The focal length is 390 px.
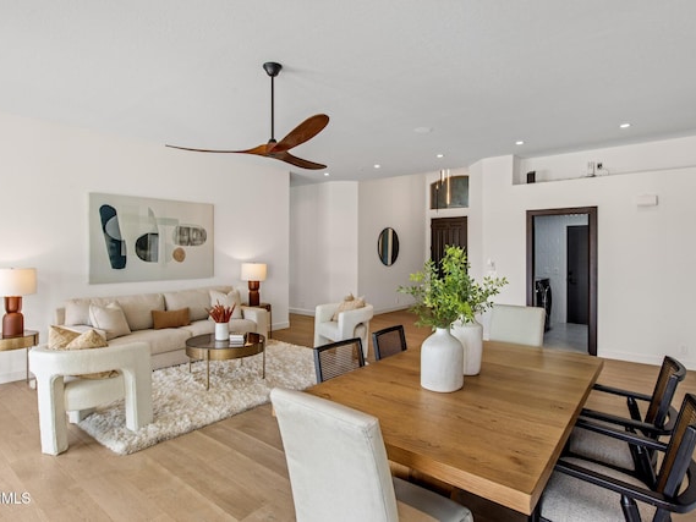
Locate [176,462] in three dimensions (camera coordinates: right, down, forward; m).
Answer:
(-1.15, 1.35, 2.56)

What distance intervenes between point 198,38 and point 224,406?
291 cm

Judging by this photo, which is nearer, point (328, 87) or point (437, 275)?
point (437, 275)

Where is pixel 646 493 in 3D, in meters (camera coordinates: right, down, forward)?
(0.94, 0.73, 1.26)

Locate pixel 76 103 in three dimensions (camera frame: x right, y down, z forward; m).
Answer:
(-2.68, -1.55, 3.73)

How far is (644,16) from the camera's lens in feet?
8.15

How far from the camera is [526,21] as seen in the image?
2491mm

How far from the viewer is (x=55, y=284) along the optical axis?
172 inches

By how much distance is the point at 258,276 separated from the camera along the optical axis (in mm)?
6037

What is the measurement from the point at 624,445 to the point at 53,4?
3.90 m

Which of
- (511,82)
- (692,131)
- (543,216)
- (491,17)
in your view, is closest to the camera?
(491,17)

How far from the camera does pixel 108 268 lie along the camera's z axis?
4.75 meters

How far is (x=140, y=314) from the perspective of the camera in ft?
15.2

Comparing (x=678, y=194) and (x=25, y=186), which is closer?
(x=25, y=186)

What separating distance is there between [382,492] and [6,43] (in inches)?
143

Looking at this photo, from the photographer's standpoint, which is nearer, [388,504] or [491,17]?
[388,504]

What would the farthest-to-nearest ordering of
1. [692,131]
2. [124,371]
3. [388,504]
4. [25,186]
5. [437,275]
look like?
[692,131]
[25,186]
[124,371]
[437,275]
[388,504]

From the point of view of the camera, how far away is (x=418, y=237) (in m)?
10.1

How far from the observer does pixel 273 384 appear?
156 inches

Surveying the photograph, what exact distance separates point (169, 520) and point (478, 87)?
3884 millimetres

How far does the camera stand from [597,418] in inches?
75.5

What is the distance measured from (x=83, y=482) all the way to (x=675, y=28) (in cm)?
473

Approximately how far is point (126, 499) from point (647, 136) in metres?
6.55
